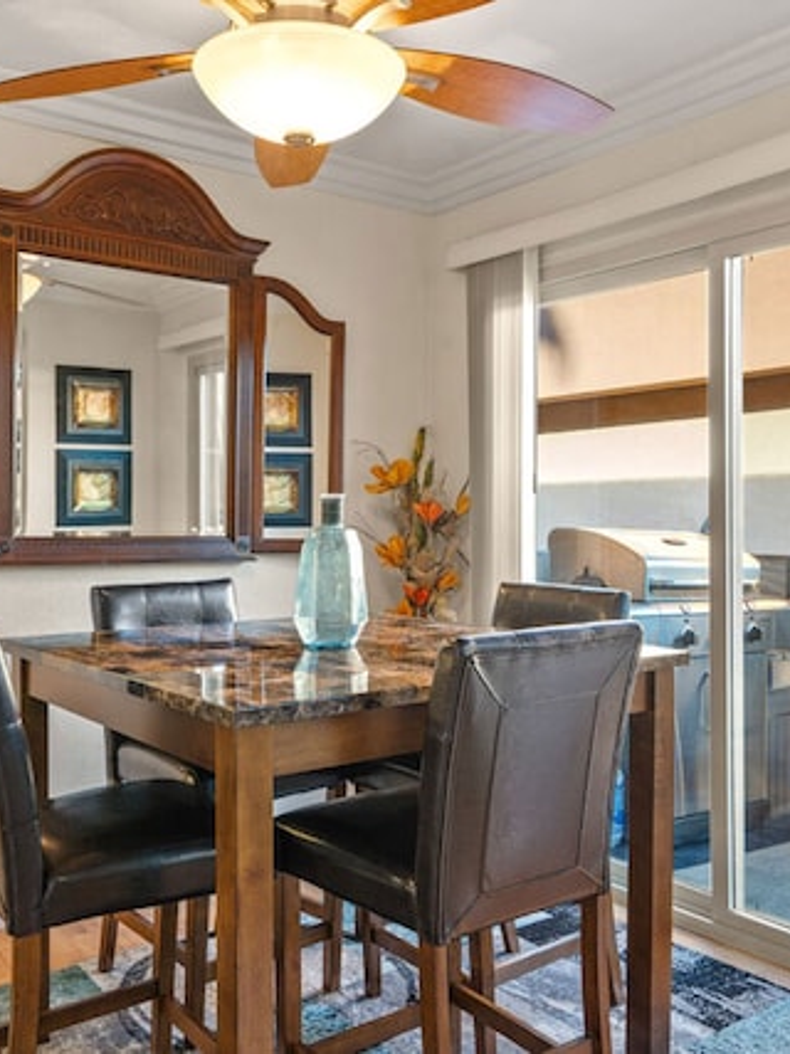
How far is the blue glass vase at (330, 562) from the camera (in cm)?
209.6
